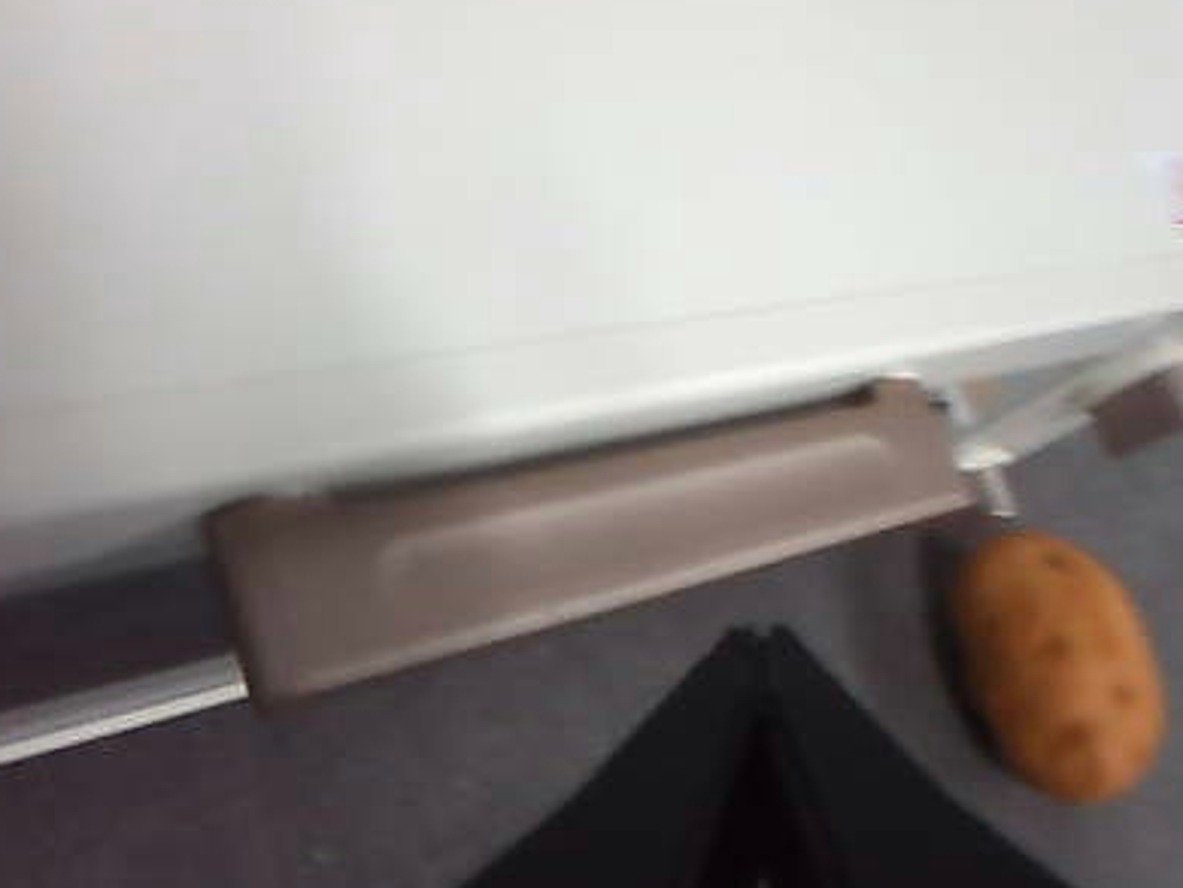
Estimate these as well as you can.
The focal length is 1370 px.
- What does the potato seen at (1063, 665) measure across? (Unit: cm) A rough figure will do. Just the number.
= 7
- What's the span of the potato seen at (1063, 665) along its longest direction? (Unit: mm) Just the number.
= 93
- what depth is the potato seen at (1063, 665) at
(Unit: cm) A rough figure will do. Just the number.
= 45
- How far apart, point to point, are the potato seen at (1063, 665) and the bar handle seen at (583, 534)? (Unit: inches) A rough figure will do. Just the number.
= 11
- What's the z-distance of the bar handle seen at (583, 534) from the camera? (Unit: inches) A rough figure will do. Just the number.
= 8
